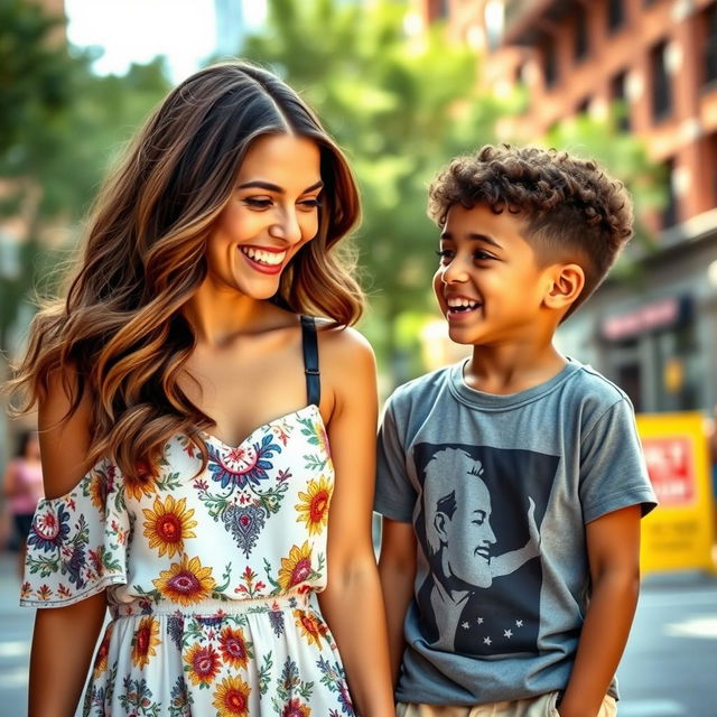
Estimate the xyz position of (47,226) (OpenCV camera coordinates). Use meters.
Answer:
(-5.66, -2.40, 23.77)

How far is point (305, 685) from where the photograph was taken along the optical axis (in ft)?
8.56

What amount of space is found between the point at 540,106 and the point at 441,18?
849 cm

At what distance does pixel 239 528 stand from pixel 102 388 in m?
0.41

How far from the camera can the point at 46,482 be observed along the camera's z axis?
2.75 m

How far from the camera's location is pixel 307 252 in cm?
301

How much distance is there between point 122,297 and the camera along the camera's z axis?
2.85 metres

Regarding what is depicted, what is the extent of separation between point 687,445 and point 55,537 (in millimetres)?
11819

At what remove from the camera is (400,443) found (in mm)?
2857

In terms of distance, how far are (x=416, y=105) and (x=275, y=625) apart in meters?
23.6

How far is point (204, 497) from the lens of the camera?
2.61 meters

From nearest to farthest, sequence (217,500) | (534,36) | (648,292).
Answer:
(217,500) → (648,292) → (534,36)

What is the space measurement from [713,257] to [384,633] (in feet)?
81.3

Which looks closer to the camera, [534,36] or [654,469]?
[654,469]

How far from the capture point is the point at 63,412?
2701 millimetres

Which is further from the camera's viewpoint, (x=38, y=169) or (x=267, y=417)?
(x=38, y=169)

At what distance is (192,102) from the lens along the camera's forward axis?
2.80 m

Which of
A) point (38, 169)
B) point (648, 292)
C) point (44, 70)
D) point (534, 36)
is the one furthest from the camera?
point (534, 36)

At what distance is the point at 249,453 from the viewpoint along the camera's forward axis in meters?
2.63

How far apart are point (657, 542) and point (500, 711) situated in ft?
37.7

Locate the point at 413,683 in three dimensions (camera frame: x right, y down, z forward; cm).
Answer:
(11, 67, 269)

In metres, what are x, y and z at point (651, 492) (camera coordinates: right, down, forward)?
(0.57, 0.26, 2.55)

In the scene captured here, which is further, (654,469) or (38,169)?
(38,169)
